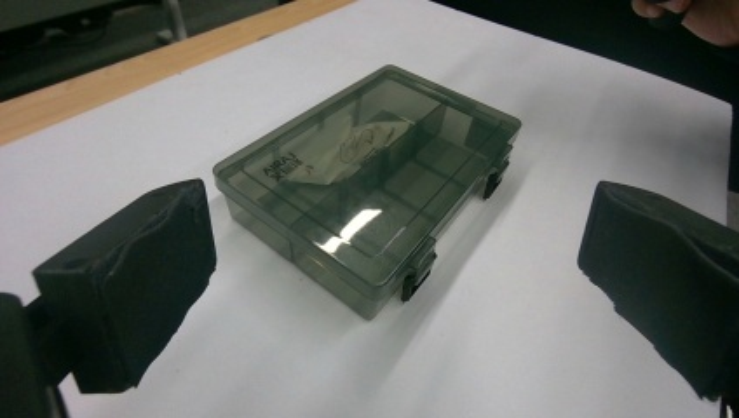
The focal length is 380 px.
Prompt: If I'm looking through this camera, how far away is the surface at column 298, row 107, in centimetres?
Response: 36.9 cm

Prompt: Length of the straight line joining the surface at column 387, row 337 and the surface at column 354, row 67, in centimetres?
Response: 32.2 cm

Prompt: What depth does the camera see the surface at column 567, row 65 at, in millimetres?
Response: 497 mm

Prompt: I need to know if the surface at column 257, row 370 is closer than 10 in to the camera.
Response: yes

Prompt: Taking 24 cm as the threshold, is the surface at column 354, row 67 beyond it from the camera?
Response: yes

